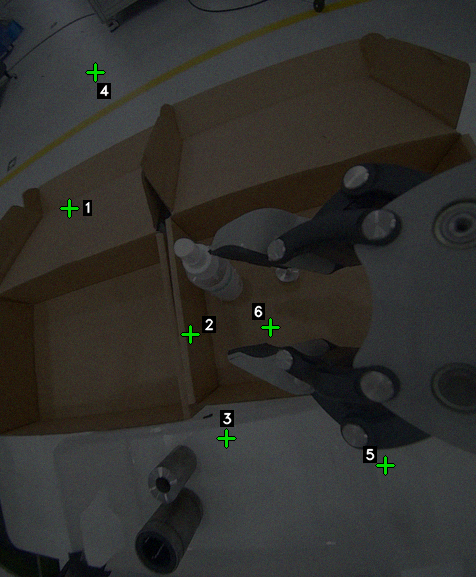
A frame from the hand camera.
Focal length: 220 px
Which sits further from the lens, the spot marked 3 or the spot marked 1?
The farther one is the spot marked 1.
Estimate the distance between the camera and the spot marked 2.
That's 24.0 cm.
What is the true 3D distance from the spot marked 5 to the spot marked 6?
They're about 19.6 cm apart.
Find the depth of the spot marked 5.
22.2 cm.
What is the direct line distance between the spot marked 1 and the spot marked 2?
Somewhere around 37.9 cm.
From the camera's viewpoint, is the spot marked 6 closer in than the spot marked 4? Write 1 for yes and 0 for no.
1
